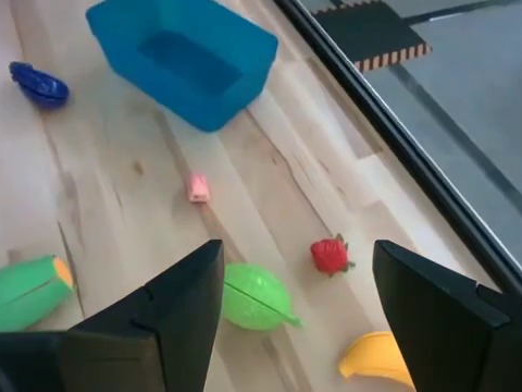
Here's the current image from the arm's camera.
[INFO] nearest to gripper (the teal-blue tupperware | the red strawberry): The red strawberry.
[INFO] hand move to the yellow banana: 7.1 cm right, 16.7 cm down and 12.2 cm forward.
